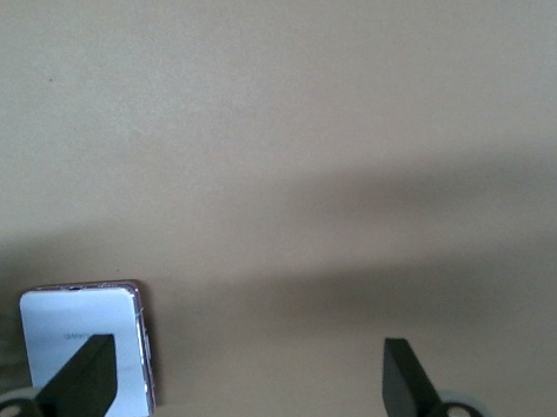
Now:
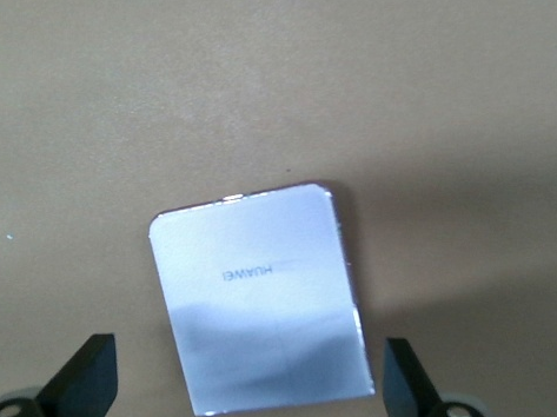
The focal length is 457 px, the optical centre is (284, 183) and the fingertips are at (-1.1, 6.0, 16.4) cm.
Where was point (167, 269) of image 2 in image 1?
[29, 327]
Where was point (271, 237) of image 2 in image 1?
[94, 317]
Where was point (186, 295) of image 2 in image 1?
[39, 345]
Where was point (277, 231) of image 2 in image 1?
[99, 314]
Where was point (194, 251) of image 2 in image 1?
[47, 318]
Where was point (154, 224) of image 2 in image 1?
[23, 297]
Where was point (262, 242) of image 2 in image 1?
[89, 319]
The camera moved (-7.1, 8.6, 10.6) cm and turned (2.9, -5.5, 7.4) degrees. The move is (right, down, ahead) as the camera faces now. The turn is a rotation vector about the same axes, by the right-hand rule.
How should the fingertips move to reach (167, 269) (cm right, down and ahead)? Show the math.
Match in image 1: (29, 327)
Lens distortion: small
Corrected for the turn = (29, 327) rotated by (-2.9, 5.5, -7.4) degrees = (101, 374)
Parallax in y = 374 - 269 = 105 px
Pixels from centre = 374 - 183 = 191 px
Depth = (focal length × move down - pixels from centre × move ahead) / parallax = (457 × 8.6 - 191 × 10.6) / 105 = (3930.2 - 2024.6) / 105 = 1905.6 / 105 = 18.1 cm
Right of the camera = (x - centre x) × depth / focal length = (167 - 284) × 18.1 / 457 = -4.6 cm
Down from the camera = (y - centre y) × depth / focal length = (269 - 183) × 18.1 / 457 = 3.4 cm
Offset = (right, down, depth) - fingertips = (-4.6, 3.4, 18.1) - (-1.1, 6.0, 16.4) = (-3.5, -2.6, 1.7) cm
Between the fingers? no
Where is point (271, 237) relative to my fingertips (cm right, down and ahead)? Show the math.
Match in image 1: (94, 317)
Lens distortion: small
Corrected for the turn = (94, 317) rotated by (-2.9, 5.5, -7.4) degrees = (160, 358)
Parallax in y = 358 - 237 = 121 px
Pixels from centre = 358 - 183 = 175 px
Depth = (focal length × move down - pixels from centre × move ahead) / parallax = (457 × 8.6 - 175 × 10.6) / 121 = (3930.2 - 1855) / 121 = 2075.2 / 121 = 17.2 cm
Right of the camera = (x - centre x) × depth / focal length = (271 - 284) × 17.2 / 457 = -0.5 cm
Down from the camera = (y - centre y) × depth / focal length = (237 - 183) × 17.2 / 457 = 2.0 cm
Offset = (right, down, depth) - fingertips = (-0.5, 2.0, 17.2) - (-1.1, 6.0, 16.4) = (0.6, -4.0, 0.8) cm
Between the fingers? no
